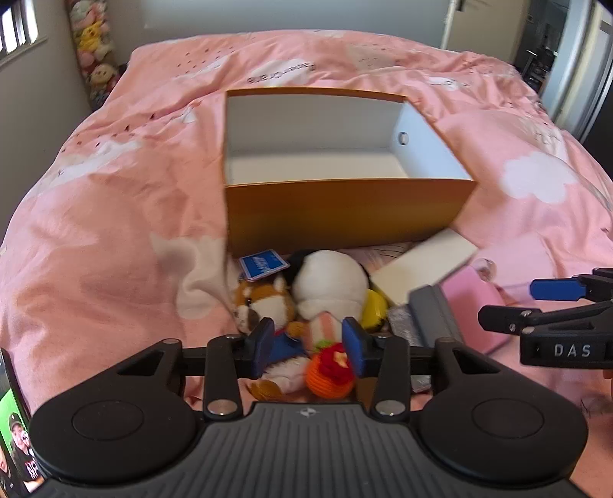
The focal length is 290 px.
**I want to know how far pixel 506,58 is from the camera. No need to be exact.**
around 1556 mm

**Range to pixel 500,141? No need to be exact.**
around 394 mm

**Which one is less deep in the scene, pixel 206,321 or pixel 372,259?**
pixel 206,321

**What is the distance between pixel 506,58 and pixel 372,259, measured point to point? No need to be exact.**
around 2657 mm

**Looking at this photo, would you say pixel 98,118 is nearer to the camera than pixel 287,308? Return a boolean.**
false

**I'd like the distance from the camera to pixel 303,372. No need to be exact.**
around 229 mm

